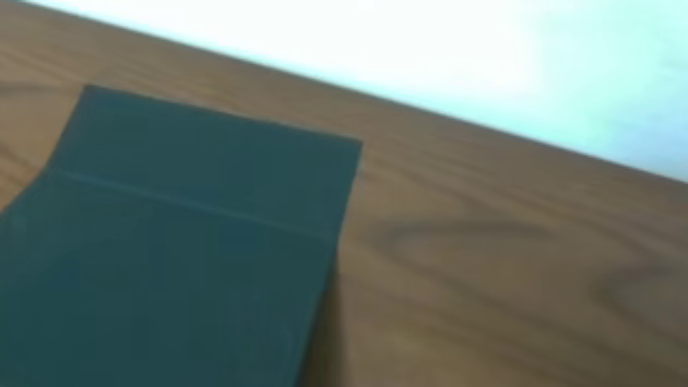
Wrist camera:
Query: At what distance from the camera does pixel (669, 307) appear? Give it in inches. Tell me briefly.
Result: Pixel (669, 307) lies at roughly 17.5 inches from the camera.
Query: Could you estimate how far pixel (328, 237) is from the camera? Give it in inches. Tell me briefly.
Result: Relative to the camera, pixel (328, 237) sits at a depth of 17.6 inches.
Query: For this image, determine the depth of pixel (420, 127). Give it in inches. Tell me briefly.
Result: The camera sees pixel (420, 127) at a depth of 19.6 inches.
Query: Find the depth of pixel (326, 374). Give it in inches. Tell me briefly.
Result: Relative to the camera, pixel (326, 374) sits at a depth of 15.7 inches.
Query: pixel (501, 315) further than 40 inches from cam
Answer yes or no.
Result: No.
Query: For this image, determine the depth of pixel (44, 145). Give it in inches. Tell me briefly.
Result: Measured from the camera, pixel (44, 145) is 18.3 inches away.
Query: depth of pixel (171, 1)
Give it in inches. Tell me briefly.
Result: Seen from the camera, pixel (171, 1) lies at a depth of 20.0 inches.
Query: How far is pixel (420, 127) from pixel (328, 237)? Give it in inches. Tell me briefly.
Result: The 3D distance between pixel (420, 127) and pixel (328, 237) comes to 4.2 inches.
